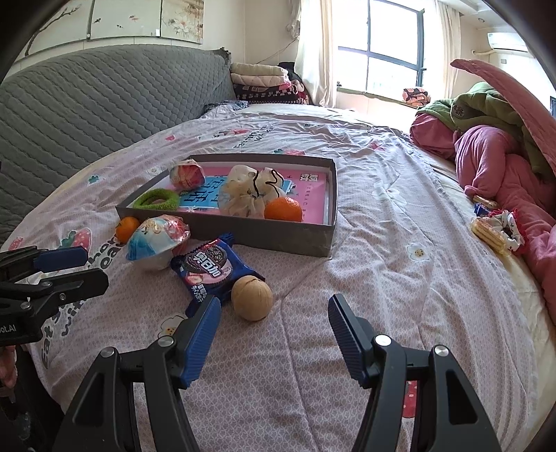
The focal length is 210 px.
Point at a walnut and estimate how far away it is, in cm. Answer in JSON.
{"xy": [251, 298], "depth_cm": 14.5}
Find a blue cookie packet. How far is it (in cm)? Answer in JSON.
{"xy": [212, 269], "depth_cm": 16.9}
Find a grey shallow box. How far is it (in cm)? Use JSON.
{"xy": [278, 236], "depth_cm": 21.3}
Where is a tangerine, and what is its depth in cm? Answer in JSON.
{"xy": [283, 209], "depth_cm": 21.1}
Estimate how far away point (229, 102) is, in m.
1.340
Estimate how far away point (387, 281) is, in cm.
18.8
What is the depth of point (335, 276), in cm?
18.7
